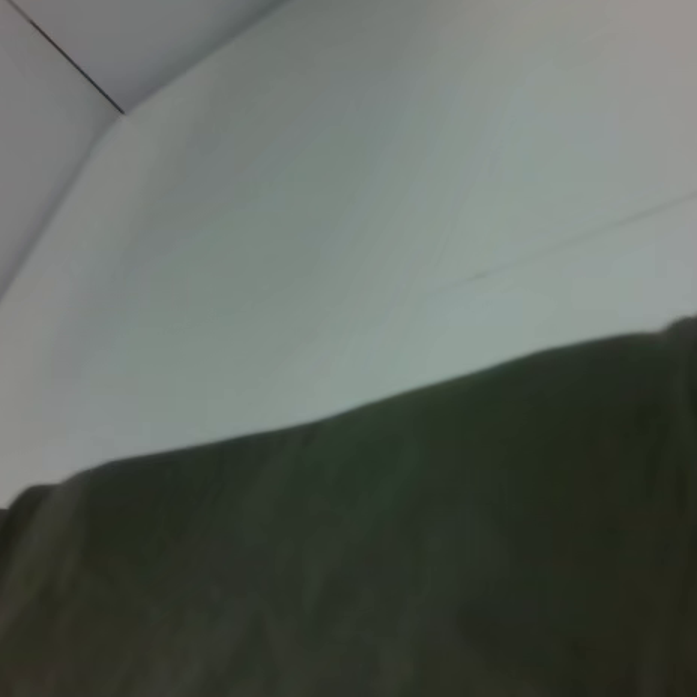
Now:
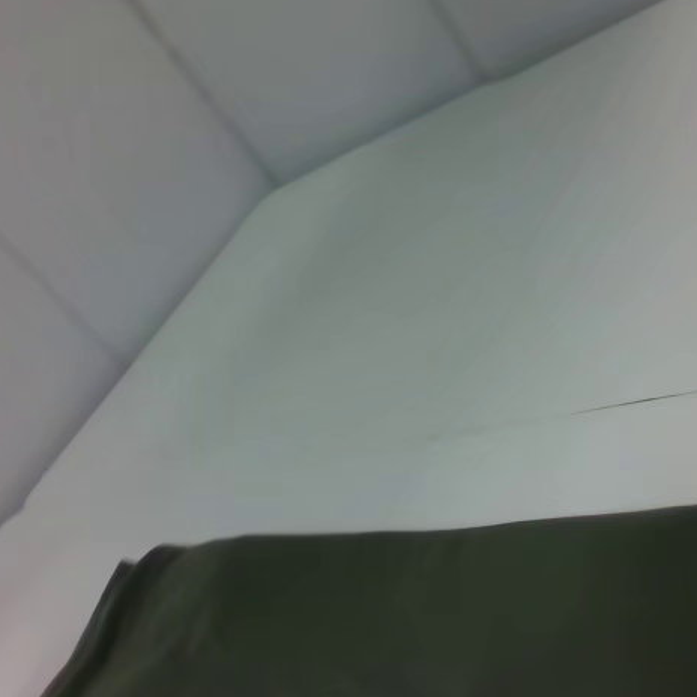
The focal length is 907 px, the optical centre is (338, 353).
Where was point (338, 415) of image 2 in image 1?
[195, 331]
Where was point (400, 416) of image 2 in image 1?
[254, 323]
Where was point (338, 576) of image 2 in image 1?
[202, 485]
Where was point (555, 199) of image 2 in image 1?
[388, 86]
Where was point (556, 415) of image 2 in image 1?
[398, 296]
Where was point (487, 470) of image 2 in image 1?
[337, 360]
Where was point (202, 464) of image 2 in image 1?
[65, 403]
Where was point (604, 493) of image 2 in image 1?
[443, 362]
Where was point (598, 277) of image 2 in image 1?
[431, 157]
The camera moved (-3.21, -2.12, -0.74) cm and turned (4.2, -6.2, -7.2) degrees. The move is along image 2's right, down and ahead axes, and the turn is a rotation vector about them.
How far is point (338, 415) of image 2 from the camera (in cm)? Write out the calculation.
Same point in image 1: (195, 331)
Lens distortion: small
Corrected for the turn = (195, 331) rotated by (-4.2, 6.2, 7.2) degrees = (294, 386)
Shift in x = 294 - 338 = -44 px
Pixels from centre = 294 - 338 = -44 px
Depth = (focal length * move right - pixels from centre * move ahead) / shift = (907 * (-3.21) - (-44) * (-0.74)) / (-44) = (-2911.47 - 32.56) / (-44) = -2944.03 / (-44) = 66.9 cm
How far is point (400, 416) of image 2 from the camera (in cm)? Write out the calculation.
Same point in image 1: (254, 323)
Lens distortion: small
Corrected for the turn = (254, 323) rotated by (-4.2, 6.2, 7.2) degrees = (352, 385)
Shift in x = 352 - 400 = -48 px
Pixels from centre = 352 - 338 = 14 px
Depth = (focal length * move right - pixels from centre * move ahead) / shift = (907 * (-3.21) - 14 * (-0.74)) / (-48) = (-2911.47 - (-10.36)) / (-48) = -2901.11 / (-48) = 60.4 cm
